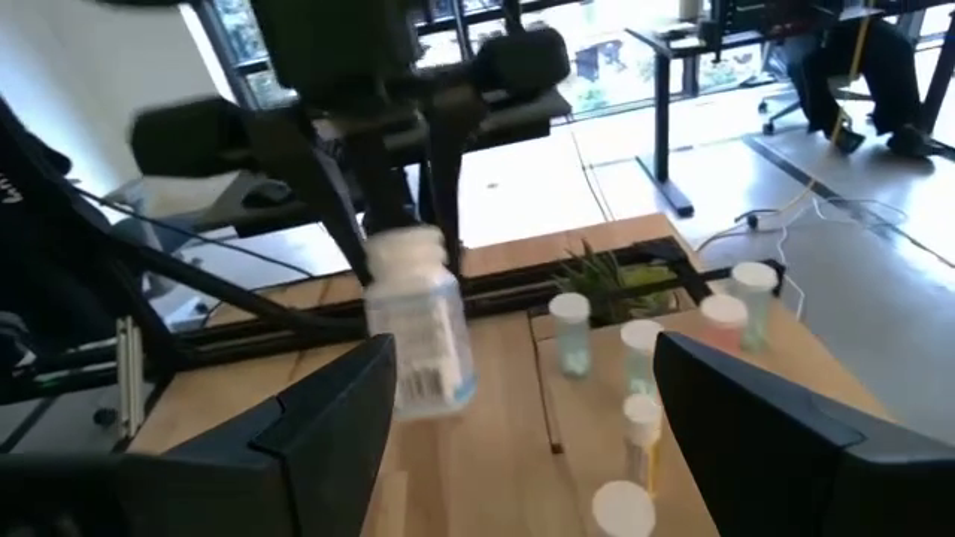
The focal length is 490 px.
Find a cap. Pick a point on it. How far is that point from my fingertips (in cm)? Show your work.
Where the fingertips would meet: pixel (533, 352), depth ≈ 10.9 cm
Cap: pixel (624, 513), depth ≈ 20.8 cm
Forward = object depth − fingertip depth = 20.8 − 10.9 = 9.9 cm
Right of the fingertips ≈ 4.9 cm
Down from the fingertips ≈ 8.7 cm
Distance = √(forward² + right² + down²) = √(9.9² + 4.9² + 8.7²) = 14.1 cm
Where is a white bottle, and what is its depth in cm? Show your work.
Location: (412, 296)
Edge pixels: (398, 228), (435, 416)
Apparent size = √((435 − 398)² + (416 − 228)²) = 192 px
Physical size ≈ 8.4 cm
Depth = focal length × physical size / apparent size = 490 × 8.4 / 192 = 21.4 cm
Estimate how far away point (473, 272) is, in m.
0.744
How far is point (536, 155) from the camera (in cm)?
325.5
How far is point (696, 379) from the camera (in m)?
0.089
